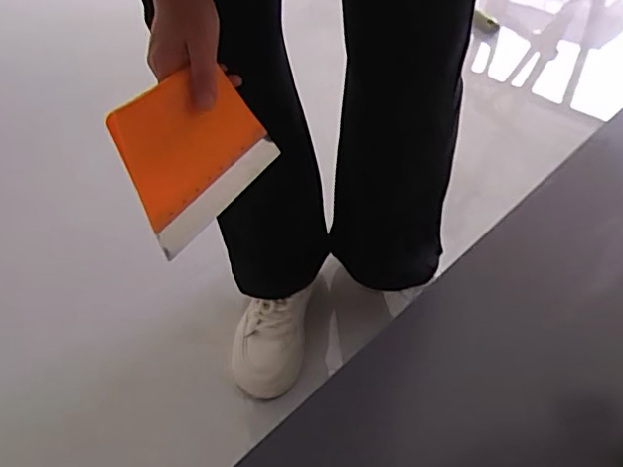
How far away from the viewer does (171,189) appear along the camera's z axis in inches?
18.66

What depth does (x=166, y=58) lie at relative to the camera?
487 millimetres

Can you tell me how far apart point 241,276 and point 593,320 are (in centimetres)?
46.1

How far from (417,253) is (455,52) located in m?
0.341

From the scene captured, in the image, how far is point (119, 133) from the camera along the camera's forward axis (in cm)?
44.0

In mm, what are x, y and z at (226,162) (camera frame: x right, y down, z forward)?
(-79, -65, 519)

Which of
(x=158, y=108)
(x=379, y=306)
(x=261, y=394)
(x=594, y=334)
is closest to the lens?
(x=158, y=108)

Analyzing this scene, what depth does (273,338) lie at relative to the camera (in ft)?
2.616

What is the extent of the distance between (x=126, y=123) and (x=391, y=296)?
551mm

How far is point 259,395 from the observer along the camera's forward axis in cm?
78.4

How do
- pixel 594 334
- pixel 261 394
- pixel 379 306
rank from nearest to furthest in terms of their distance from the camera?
1. pixel 594 334
2. pixel 261 394
3. pixel 379 306

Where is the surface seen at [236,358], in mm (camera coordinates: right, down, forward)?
(-109, 178, 818)

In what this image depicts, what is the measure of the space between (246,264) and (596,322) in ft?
1.482

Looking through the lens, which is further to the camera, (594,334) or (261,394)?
(261,394)

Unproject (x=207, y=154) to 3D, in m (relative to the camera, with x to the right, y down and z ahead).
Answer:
(-0.094, -0.070, 0.503)

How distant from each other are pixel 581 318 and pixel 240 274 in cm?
45.2

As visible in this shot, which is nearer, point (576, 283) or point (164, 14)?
point (164, 14)

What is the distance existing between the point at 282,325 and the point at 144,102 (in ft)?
1.404

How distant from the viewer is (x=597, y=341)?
593 mm

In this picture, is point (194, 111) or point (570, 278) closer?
point (194, 111)

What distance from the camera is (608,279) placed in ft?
1.937

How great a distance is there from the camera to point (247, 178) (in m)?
0.541

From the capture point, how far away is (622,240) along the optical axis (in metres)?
0.598
